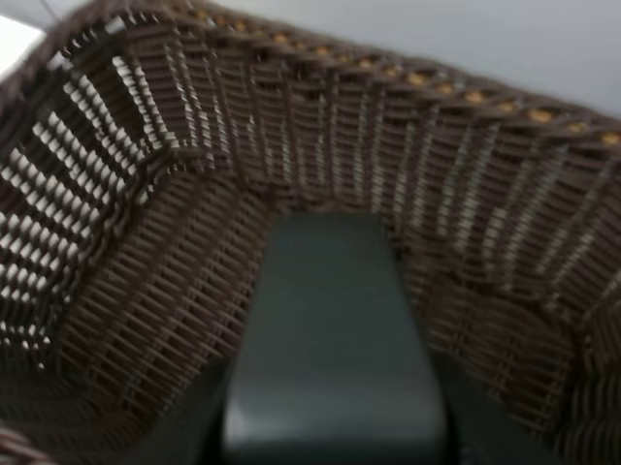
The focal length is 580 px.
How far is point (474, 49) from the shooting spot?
0.335 metres

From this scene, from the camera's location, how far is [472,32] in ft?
1.082

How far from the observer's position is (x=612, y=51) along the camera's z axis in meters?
0.311

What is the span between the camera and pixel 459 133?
0.858ft

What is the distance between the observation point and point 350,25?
0.350 m

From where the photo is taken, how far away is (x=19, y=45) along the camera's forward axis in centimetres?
40.9

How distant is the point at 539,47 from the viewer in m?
0.323

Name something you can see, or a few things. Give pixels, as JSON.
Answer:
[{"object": "dark grey bottle", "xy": [330, 330]}]
